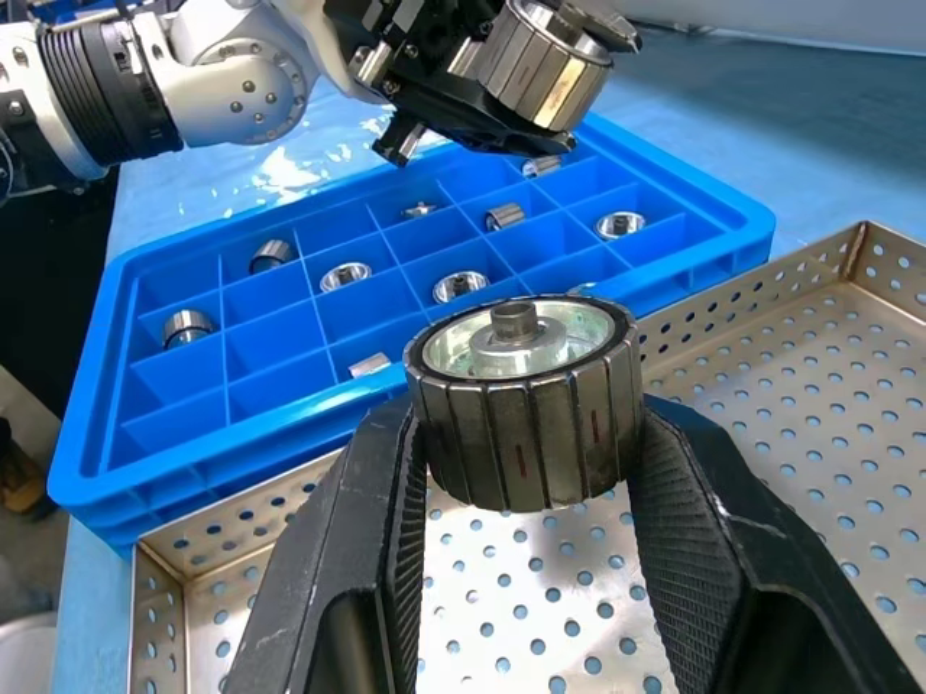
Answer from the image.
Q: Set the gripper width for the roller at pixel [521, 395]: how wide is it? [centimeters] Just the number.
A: 3.4
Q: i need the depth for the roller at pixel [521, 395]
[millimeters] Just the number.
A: 76
